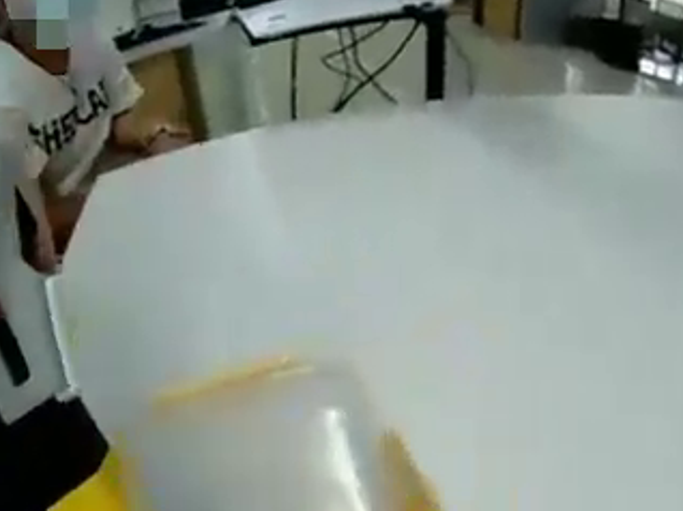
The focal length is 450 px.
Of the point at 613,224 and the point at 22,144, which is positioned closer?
the point at 613,224

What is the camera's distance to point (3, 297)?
91 millimetres

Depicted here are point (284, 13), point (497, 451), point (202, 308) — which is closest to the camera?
point (497, 451)

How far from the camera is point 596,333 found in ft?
0.876

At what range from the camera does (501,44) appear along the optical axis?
4050 millimetres

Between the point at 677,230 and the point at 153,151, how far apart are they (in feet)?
2.617

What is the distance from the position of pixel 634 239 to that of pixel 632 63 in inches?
180.02

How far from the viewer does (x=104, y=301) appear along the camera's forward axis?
347 millimetres

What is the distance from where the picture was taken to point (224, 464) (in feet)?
0.733

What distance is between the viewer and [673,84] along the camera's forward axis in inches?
130.35

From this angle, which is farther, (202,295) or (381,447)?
(202,295)

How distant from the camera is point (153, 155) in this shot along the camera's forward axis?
0.768m

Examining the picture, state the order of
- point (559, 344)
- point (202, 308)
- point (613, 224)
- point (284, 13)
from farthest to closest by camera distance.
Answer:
point (284, 13) > point (613, 224) > point (202, 308) > point (559, 344)

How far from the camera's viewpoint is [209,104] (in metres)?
2.145

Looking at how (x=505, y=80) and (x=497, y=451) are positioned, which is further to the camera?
(x=505, y=80)

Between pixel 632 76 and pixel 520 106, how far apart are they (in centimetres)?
401.6

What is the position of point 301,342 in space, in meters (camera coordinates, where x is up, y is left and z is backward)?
(-0.055, 0.026, -0.288)

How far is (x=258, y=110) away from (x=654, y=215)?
217.9 cm

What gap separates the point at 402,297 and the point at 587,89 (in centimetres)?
351.5

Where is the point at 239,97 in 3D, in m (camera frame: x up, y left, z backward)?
(0.817, 0.529, -2.206)

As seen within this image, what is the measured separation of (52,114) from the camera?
647 mm

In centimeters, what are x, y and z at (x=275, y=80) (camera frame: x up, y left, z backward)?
(92.2, 35.3, -225.1)

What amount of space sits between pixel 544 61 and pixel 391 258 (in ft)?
13.550
